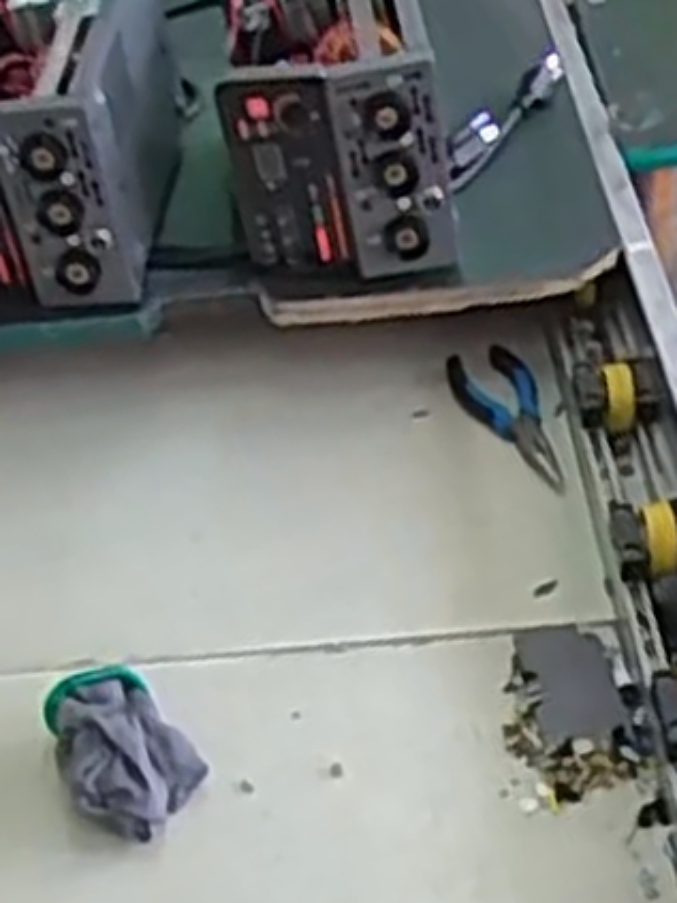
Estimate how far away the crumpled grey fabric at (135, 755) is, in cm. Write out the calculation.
Endpoints: (53, 686), (163, 831)
Real size ≈ 10.1 cm
Apparent size = √((163 - 53)² + (831 - 686)²) = 182 px
Focal length ≈ 1590 px
Distance = focal length × real size / apparent size = 1590 × 10.1 / 182 = 88.2 cm
